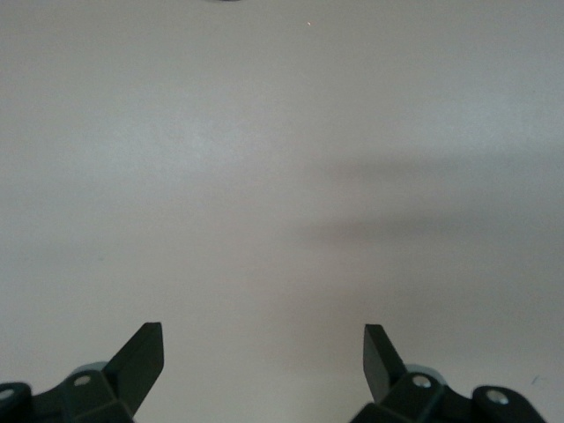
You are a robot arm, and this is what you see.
What is the depth value of pixel <245, 206>, in mm? Just the number.
Answer: 539
If I drew a straight line from pixel <13, 192> to pixel <137, 211>, how long would it be, in mm? Just the number.
Answer: 203
the depth at pixel <137, 211>, in mm? Just the number.
Answer: 547
Pixel <315, 362> to pixel <144, 212>, how far, in mm? Just the number.
Answer: 380
What's the depth of pixel <13, 192> in this frame, in mm? Just the number.
Answer: 549
Give me the range from the camera to pixel <474, 159>. Give it in mm. Just the number.
Answer: 510
Report the depth value at pixel <315, 362>. Give it in mm. Just the number.
Answer: 582
